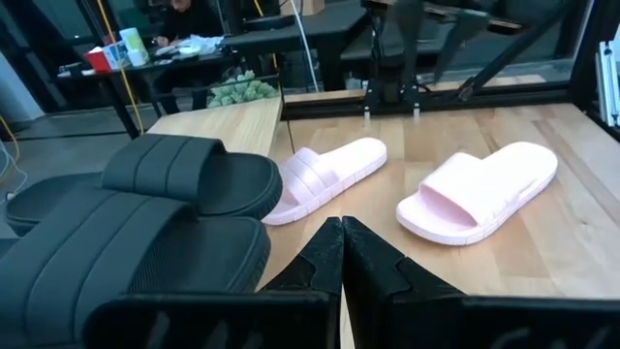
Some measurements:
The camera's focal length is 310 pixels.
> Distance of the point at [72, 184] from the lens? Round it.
about 0.29 meters
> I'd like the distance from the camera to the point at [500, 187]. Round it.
about 0.37 meters
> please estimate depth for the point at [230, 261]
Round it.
about 0.18 meters
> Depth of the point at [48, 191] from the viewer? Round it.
about 0.28 meters
